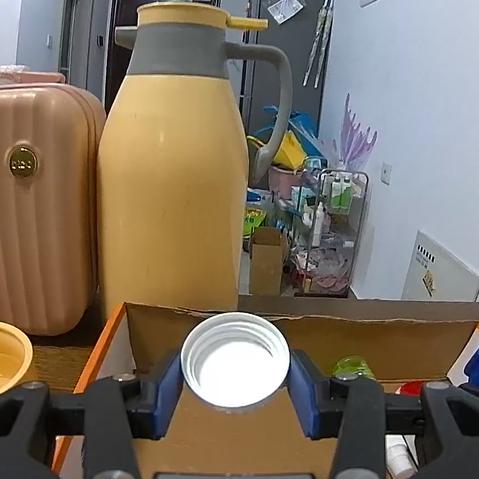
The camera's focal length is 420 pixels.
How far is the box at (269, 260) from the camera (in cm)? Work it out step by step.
Physical size ~ 16.8 cm
Opposite edges: (250, 260), (283, 261)
Apparent size = sqrt((283 - 250)**2 + (261 - 260)**2) = 33 px
Distance = focal length * physical size / apparent size = 420 * 16.8 / 33 = 213.8 cm
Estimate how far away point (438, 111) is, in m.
1.28
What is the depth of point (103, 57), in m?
3.97
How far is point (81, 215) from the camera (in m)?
0.34
